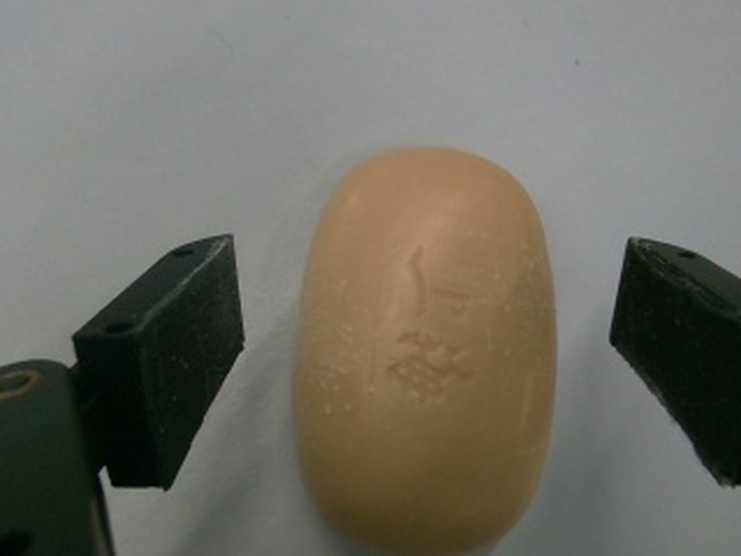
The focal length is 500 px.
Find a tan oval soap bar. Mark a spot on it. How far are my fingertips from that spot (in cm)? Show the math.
Where the fingertips would meet: at (418, 256), depth ≈ 10.8 cm
Tan oval soap bar: at (424, 376), depth ≈ 10.1 cm
Forward = object depth - fingertip depth = 10.1 - 10.8 = -0.7 cm
Right of the fingertips ≈ 0.1 cm
Down from the fingertips ≈ 2.4 cm
Total distance = sqrt(forward^2 + right^2 + down^2) = sqrt((-0.7)^2 + 0.1^2 + 2.4^2) = 2.5 cm
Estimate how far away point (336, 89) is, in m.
0.15
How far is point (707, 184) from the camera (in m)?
0.15
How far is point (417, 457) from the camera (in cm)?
9.9
